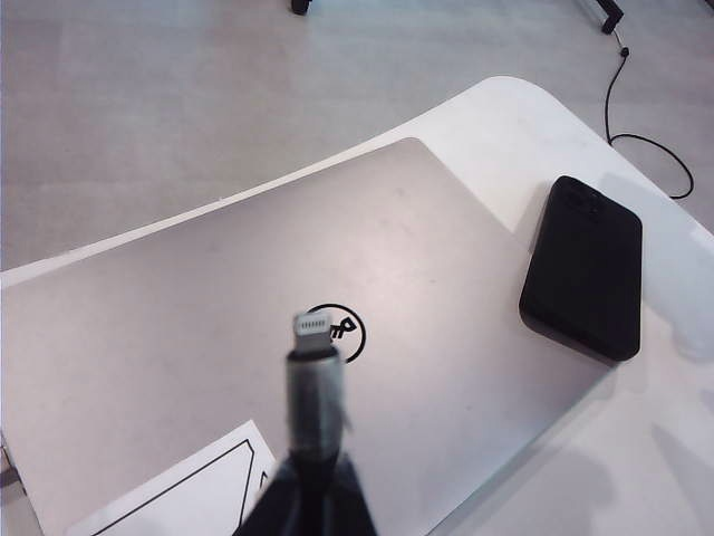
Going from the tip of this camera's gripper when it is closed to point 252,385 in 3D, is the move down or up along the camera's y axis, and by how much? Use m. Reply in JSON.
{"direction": "down", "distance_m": 0.024}

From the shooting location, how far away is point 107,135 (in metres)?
1.26

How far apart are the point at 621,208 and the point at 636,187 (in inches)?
2.04

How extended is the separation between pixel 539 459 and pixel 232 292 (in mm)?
205

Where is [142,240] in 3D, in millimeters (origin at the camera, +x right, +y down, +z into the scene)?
(-135, -17, 307)

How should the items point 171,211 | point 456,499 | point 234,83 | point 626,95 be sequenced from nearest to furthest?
point 456,499 < point 171,211 < point 234,83 < point 626,95

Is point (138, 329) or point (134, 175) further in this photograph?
point (134, 175)

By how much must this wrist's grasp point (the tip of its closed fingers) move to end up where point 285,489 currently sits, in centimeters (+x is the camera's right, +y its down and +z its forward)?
(-0.4, -0.2, -1.1)

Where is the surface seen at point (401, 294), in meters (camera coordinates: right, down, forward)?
(0.022, 0.016, 0.323)

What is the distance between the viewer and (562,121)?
49.9 centimetres

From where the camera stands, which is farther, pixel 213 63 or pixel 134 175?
pixel 213 63

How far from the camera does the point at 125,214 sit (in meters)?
1.14

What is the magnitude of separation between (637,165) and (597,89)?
37.6 centimetres

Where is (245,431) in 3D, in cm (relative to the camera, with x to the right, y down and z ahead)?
(-6.1, 8.2, 25.7)

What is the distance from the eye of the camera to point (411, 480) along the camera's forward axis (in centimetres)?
26.1

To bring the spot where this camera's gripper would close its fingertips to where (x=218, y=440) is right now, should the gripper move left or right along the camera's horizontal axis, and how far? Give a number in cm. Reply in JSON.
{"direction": "left", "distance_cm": 6.4}

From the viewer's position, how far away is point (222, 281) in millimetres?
302

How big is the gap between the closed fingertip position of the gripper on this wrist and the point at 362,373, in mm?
194

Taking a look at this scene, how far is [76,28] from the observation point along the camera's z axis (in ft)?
4.79

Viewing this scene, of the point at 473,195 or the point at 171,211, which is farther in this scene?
the point at 171,211

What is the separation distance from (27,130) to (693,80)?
230.6cm

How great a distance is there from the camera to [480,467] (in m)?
0.27

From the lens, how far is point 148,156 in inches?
49.11

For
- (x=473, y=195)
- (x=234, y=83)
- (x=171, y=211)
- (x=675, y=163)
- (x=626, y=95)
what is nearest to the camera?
(x=473, y=195)

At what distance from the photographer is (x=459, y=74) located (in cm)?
171.9

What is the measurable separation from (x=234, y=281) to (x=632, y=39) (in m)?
2.37

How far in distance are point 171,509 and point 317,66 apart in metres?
1.55
